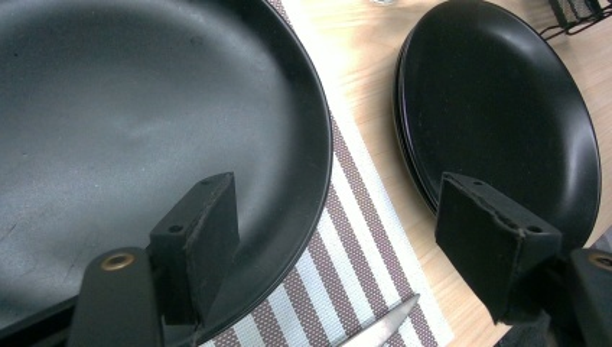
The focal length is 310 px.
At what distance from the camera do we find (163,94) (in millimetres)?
170

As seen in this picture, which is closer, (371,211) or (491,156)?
(371,211)

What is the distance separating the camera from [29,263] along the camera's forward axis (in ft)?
0.43

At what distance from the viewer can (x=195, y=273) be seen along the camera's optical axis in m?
0.07

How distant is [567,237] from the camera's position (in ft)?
0.79

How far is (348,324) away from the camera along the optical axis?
191mm

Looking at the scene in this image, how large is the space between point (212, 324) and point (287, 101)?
0.12 metres

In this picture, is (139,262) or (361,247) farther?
(361,247)

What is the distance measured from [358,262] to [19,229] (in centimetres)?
17.5

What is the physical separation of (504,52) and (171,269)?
32.0 cm

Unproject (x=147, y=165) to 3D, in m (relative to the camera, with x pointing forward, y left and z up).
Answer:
(0.160, 0.081, 0.004)

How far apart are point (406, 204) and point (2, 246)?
22.2cm

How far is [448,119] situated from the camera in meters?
0.24

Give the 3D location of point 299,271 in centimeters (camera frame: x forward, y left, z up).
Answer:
(18.6, 0.4, -5.8)

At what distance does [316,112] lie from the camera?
0.18 meters

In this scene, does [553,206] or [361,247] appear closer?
[361,247]

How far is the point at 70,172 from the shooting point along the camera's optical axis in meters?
0.15
